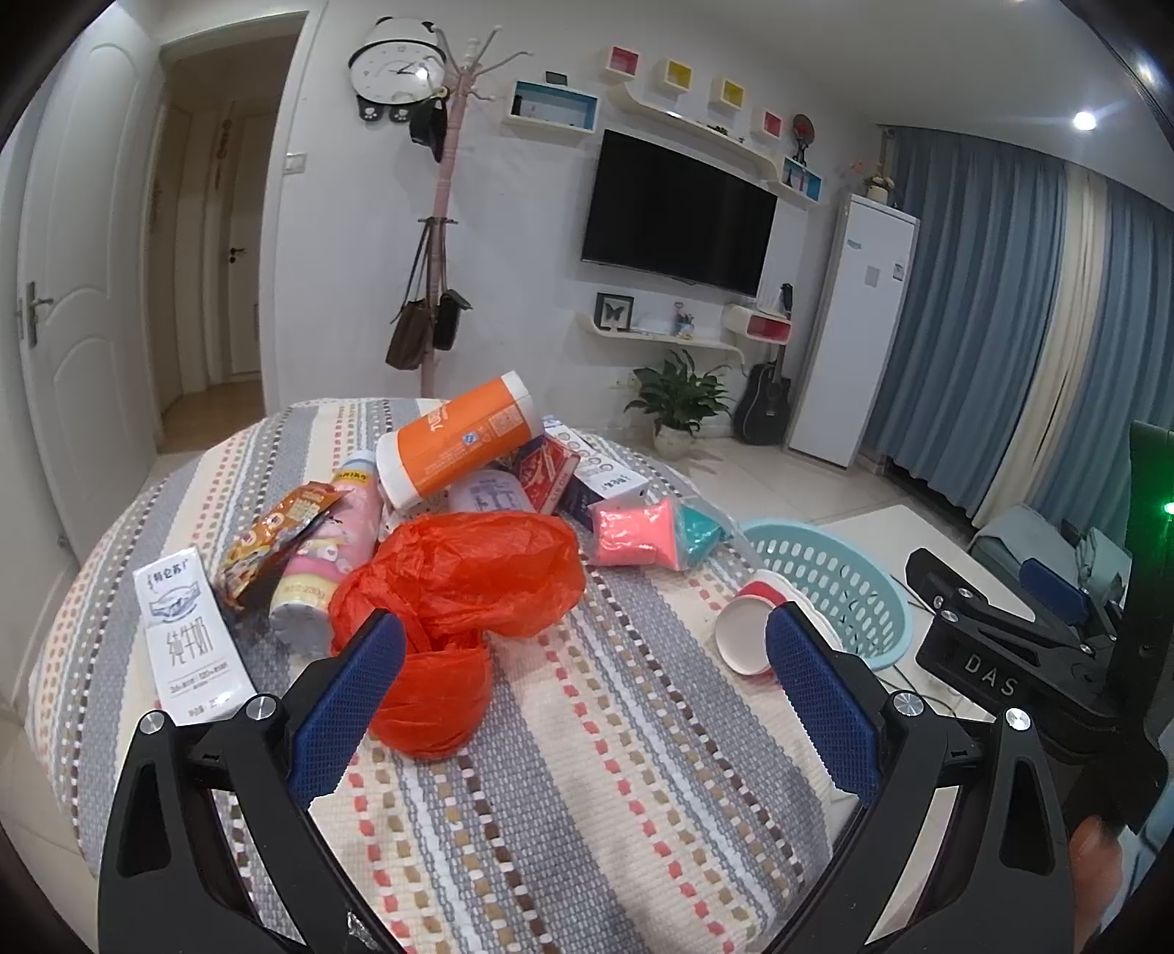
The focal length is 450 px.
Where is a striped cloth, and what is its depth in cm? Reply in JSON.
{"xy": [557, 793], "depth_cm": 17.5}
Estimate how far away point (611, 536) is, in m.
0.312
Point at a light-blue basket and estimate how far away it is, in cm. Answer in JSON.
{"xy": [829, 587], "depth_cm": 57.2}
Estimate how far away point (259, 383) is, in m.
2.399
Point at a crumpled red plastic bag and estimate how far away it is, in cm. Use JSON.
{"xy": [461, 587], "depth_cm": 20.0}
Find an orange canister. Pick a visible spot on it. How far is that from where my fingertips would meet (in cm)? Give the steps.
Where the fingertips would meet: pixel (586, 603), depth ≈ 13.1 cm
Orange canister: pixel (459, 448), depth ≈ 28.8 cm
Ahead = object depth − fingertip depth = 28.8 − 13.1 = 15.7 cm
Right of the fingertips ≈ -8.3 cm
Down from the fingertips ≈ -5.9 cm
Straight-line distance = √(ahead² + right² + down²) = √(15.7² + (-8.3)² + (-5.9)²) = 18.7 cm
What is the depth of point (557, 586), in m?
0.228
